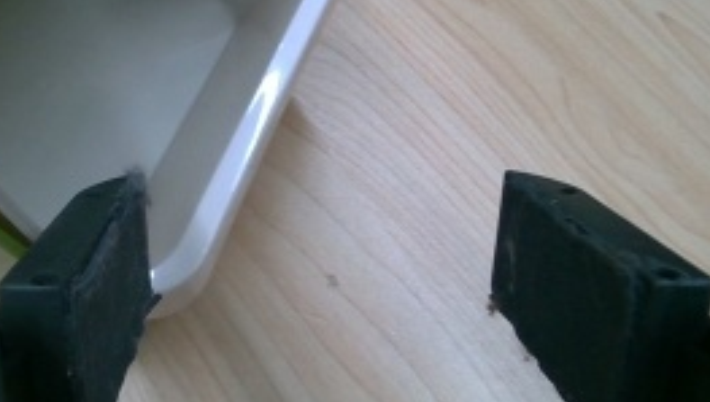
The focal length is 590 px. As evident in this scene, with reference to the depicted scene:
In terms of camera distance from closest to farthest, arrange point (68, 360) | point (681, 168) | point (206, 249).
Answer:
point (68, 360)
point (206, 249)
point (681, 168)

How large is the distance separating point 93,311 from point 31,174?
5.25 inches

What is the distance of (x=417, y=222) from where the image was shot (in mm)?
198

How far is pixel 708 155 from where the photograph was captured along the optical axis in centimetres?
22.9

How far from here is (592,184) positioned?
21.6 centimetres

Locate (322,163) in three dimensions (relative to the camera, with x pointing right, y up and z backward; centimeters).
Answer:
(-1.2, 1.3, -20.1)

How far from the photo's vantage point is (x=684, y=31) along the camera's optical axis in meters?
0.255

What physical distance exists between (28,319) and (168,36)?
16.7cm

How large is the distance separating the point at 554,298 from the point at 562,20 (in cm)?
18.9

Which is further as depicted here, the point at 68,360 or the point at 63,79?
the point at 63,79

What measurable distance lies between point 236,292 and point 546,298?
4.22 inches

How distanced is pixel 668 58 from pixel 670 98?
2.0 centimetres

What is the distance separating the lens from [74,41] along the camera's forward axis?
0.657 feet

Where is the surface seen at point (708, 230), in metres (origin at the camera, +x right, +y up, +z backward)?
(0.117, -0.009, -0.215)

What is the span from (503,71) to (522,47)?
16 mm

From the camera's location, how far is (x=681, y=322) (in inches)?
2.97

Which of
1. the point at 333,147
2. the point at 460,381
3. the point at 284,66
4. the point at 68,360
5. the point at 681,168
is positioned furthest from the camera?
the point at 681,168

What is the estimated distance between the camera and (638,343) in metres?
0.076

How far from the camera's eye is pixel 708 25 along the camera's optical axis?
0.850ft

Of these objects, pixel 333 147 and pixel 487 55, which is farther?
pixel 487 55

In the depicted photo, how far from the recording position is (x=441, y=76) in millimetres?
226

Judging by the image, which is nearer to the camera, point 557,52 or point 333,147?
point 333,147

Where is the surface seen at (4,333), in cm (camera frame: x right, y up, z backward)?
(-4.0, -1.5, -6.2)
